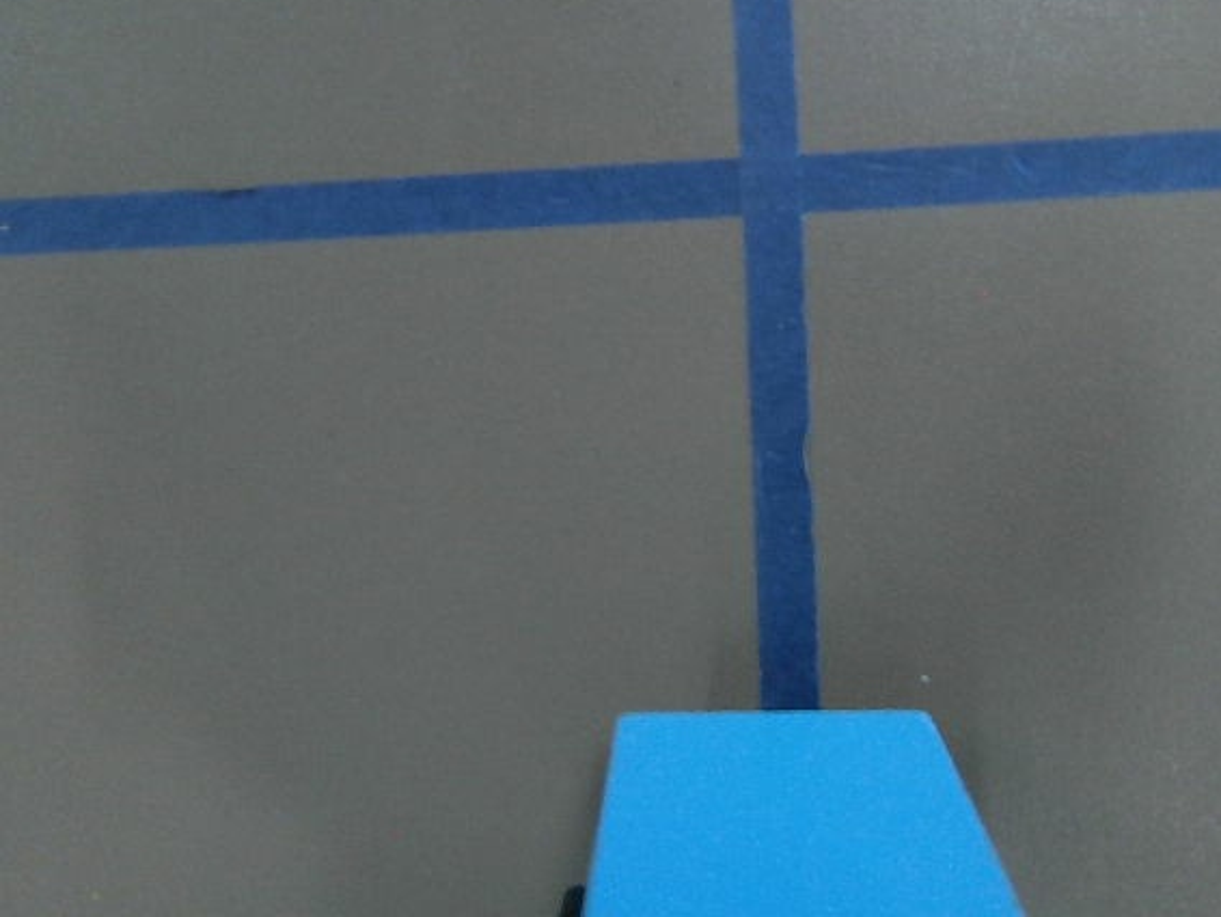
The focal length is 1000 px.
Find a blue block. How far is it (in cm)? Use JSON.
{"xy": [741, 814], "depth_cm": 12.3}
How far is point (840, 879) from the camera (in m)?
0.11
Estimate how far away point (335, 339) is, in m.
0.17
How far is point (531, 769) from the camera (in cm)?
16.9
